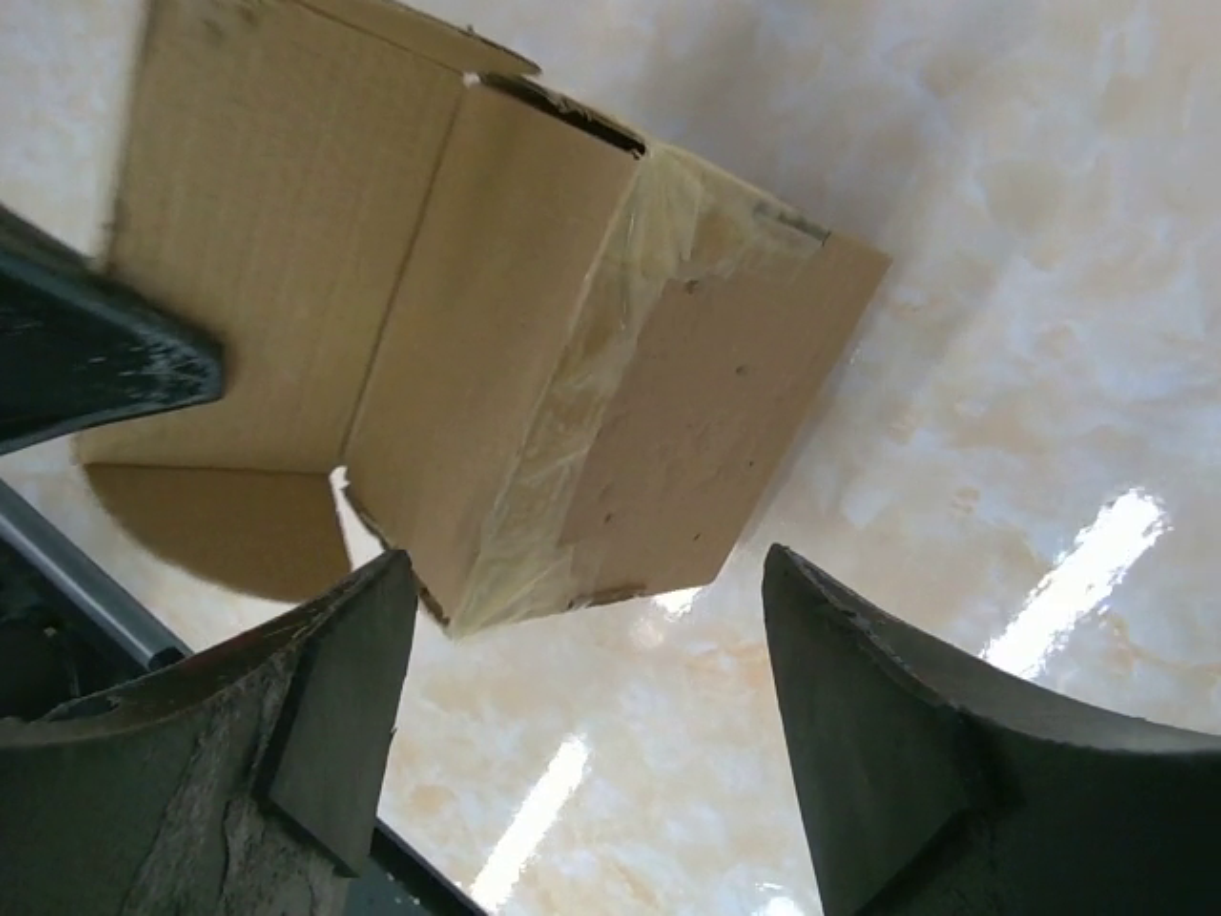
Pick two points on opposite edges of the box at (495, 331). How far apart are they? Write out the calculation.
Real size ≈ 17.8 cm
Endpoints: (110, 256), (816, 394)
Size in the image = sqrt((816 - 110)^2 + (394 - 256)^2) = 719 px
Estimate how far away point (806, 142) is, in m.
0.230
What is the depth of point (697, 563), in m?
0.234
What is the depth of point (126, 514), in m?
0.158
